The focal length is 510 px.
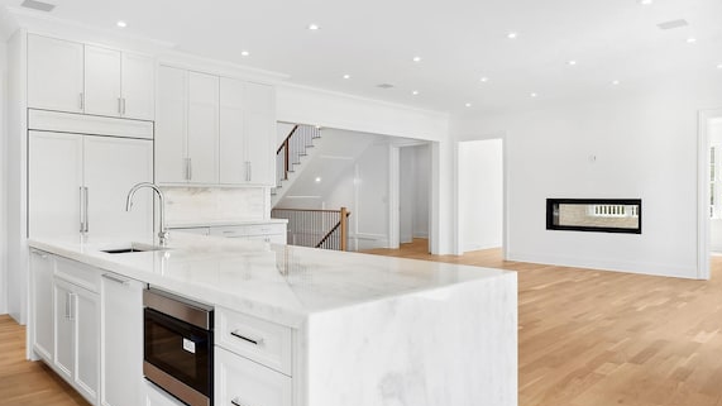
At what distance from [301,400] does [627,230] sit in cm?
767

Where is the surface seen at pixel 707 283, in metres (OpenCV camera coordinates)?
(4.54, 1.06, 6.71)

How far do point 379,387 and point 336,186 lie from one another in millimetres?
10497

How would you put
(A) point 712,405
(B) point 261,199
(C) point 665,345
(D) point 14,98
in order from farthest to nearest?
1. (B) point 261,199
2. (D) point 14,98
3. (C) point 665,345
4. (A) point 712,405

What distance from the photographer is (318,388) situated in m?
1.27

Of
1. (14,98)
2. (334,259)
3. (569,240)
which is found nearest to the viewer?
(334,259)

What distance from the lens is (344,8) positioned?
425cm

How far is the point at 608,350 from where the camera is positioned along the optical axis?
12.2ft

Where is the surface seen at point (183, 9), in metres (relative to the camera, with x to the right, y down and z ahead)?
(-1.50, -1.64, 4.28)

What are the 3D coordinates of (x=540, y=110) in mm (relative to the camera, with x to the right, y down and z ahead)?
(3021, -1553, 8600)

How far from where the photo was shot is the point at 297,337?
51.2 inches

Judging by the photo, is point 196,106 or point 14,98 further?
point 196,106

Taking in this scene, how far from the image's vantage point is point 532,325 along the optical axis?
4.42 m

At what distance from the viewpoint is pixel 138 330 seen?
2.15 meters

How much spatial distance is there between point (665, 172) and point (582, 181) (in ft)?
3.85

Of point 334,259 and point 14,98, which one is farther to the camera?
point 14,98

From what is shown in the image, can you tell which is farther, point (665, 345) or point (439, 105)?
point (439, 105)

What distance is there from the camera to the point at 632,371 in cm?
330

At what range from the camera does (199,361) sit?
1.75 m

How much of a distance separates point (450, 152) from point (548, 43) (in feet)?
15.3

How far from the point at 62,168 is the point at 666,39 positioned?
5999 millimetres

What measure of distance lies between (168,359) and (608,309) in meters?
4.57

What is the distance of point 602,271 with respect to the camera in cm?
777
